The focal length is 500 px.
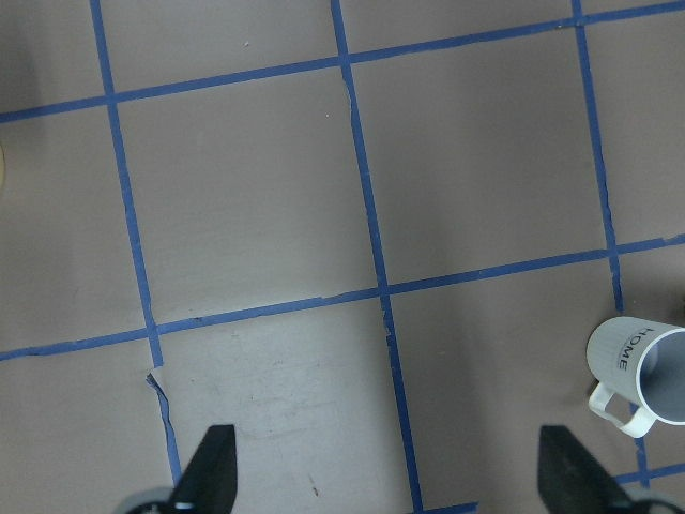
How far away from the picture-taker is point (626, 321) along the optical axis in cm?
48.7

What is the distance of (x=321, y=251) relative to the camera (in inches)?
20.07

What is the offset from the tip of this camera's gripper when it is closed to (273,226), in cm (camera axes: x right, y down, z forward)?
(-8.8, -8.9, 34.8)

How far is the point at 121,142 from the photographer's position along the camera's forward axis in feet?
1.651

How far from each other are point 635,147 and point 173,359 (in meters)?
0.525

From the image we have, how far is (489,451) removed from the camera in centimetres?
51.8

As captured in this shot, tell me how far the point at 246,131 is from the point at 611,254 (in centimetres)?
39.8

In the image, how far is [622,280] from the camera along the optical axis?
0.515 m

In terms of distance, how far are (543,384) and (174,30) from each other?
0.525 m

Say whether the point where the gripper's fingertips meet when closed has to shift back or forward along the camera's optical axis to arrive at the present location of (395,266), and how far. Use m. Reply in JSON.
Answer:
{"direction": "forward", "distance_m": 0.351}

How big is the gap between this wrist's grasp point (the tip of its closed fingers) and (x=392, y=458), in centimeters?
39.0

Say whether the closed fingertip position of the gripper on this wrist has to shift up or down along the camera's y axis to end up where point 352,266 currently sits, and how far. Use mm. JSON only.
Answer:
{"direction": "up", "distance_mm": 48}

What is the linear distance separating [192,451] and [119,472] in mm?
79

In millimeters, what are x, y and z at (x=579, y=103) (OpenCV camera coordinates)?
(239, -157, 509)

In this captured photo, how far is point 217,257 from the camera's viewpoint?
0.509 m

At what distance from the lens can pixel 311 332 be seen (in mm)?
512

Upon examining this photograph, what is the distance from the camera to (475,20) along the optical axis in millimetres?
505

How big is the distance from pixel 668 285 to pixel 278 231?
410 mm

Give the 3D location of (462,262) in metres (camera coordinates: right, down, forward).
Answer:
(0.120, 0.007, 0.512)

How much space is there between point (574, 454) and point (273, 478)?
451mm

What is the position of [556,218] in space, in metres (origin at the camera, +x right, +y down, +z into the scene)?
(0.216, -0.038, 0.512)

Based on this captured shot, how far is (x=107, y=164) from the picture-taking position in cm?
50.4
